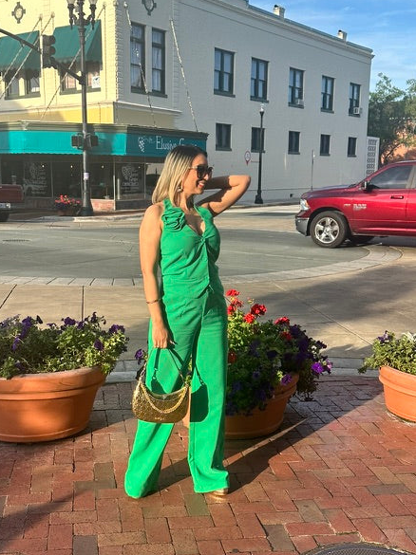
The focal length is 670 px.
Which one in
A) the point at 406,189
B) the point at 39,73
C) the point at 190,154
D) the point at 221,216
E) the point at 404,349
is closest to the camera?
the point at 190,154

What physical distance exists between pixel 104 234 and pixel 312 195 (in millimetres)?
6216

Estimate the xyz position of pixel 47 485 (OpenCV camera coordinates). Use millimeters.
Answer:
(-904, 1175, 3718)

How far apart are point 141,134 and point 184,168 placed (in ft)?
86.7

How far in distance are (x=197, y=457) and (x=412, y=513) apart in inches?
45.9

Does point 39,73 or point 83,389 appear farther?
point 39,73

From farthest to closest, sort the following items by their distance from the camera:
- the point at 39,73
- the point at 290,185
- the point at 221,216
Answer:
the point at 290,185
the point at 39,73
the point at 221,216

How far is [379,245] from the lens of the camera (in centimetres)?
1617

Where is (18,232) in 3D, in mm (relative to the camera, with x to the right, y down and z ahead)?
(-5436, -1274, 19097)

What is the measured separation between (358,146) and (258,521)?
4819 centimetres

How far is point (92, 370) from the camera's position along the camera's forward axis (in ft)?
13.9

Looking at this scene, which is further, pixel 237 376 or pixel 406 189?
pixel 406 189

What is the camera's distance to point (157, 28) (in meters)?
30.7

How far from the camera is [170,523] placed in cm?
334

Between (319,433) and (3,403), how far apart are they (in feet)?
6.97

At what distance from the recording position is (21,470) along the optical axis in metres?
3.90

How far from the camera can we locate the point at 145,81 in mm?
30541

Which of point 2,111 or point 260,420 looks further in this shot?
point 2,111

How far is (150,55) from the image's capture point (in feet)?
101

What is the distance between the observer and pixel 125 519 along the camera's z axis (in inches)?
132

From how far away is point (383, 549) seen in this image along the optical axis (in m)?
3.14

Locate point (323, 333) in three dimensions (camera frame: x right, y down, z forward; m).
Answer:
(1.25, 0.61, 7.28)

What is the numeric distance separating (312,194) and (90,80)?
58.1 feet
